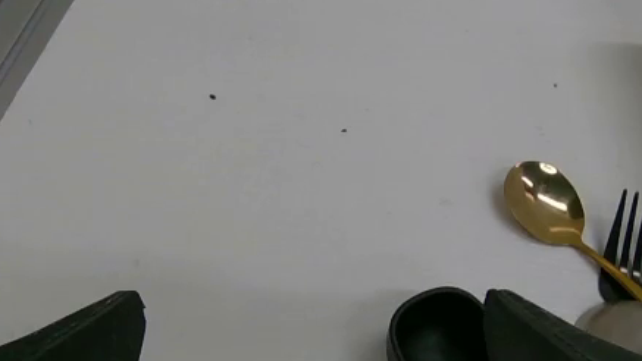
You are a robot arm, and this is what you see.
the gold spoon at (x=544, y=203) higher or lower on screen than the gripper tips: Higher
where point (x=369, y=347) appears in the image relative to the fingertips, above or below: Below
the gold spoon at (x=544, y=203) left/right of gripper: Right
